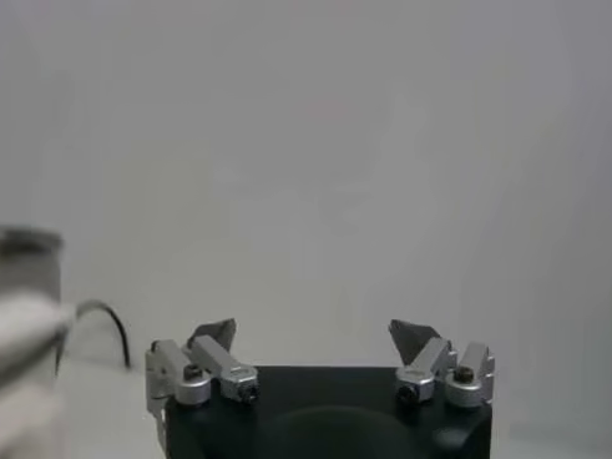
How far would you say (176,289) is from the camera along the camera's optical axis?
55.0cm

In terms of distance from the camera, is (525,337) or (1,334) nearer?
(1,334)

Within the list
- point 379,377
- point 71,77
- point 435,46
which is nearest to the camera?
point 379,377

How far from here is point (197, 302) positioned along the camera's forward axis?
54.5 cm

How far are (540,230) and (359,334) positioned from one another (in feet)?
0.77

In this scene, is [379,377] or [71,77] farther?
[71,77]

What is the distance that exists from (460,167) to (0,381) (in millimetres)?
443

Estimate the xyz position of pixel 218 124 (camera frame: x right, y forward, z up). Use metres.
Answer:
(-0.109, 0.508, 0.132)

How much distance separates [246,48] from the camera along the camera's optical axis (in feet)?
1.59

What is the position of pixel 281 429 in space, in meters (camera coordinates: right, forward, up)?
(-0.008, 0.127, -0.063)

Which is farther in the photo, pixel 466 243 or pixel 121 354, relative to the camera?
pixel 121 354

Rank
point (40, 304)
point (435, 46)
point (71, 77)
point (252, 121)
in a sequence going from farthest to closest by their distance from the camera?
point (71, 77) > point (252, 121) > point (435, 46) > point (40, 304)

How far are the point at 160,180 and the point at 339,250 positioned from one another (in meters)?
0.26

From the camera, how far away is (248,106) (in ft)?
1.62

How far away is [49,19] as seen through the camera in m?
0.56

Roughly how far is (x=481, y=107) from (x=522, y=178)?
87 mm

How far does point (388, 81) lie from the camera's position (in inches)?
17.88

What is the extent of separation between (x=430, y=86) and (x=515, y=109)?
0.09 meters

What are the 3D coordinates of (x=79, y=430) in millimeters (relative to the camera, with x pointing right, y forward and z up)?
(-257, 450, -227)

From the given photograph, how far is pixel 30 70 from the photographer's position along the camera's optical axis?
57.4cm

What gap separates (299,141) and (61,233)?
383mm

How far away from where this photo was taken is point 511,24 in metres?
0.42

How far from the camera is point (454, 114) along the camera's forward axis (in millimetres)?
444
